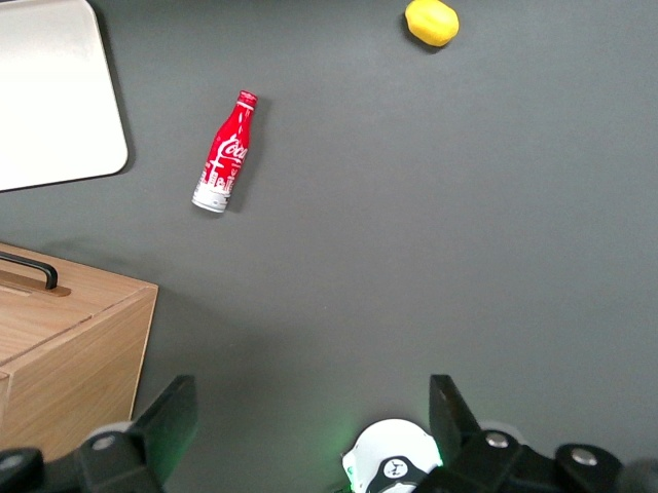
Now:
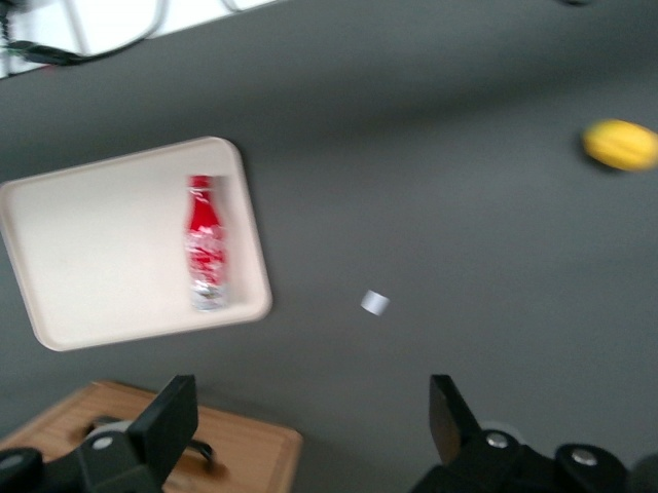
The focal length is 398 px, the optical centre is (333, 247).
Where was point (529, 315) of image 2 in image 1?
[362, 178]
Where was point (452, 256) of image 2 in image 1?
[294, 121]
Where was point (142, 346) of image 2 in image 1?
[8, 200]
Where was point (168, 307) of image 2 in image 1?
[33, 162]
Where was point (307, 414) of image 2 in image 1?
[166, 267]
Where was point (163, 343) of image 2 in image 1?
[29, 197]
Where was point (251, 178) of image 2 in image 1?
[111, 39]
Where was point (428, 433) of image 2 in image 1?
[274, 287]
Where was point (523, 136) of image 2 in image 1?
[356, 12]
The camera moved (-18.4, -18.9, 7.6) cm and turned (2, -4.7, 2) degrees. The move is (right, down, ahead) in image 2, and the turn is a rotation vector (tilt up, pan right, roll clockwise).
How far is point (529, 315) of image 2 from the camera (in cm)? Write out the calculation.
Match in image 1: (362, 178)
Lens distortion: small
With the camera's turn undone = (362, 178) rotated by (-2, 4.7, -2) degrees = (393, 190)
Parallax in x = 393 - 529 = -136 px
Pixels from centre = 393 - 333 = 60 px
Depth = (focal length × move right - pixels from centre × move ahead) / parallax = (398 × (-18.4) - 60 × 7.6) / (-136) = (-7323.2 - 456) / (-136) = -7779.2 / (-136) = 57.2 cm
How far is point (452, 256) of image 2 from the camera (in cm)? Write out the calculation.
Match in image 1: (294, 121)
Lens distortion: small
With the camera's turn undone = (294, 121) rotated by (-2, 4.7, -2) degrees = (323, 138)
Parallax in x = 323 - 452 = -129 px
Pixels from centre = 323 - 333 = -10 px
Depth = (focal length × move right - pixels from centre × move ahead) / parallax = (398 × (-18.4) - (-10) × 7.6) / (-129) = (-7323.2 - (-76)) / (-129) = -7247.2 / (-129) = 56.2 cm
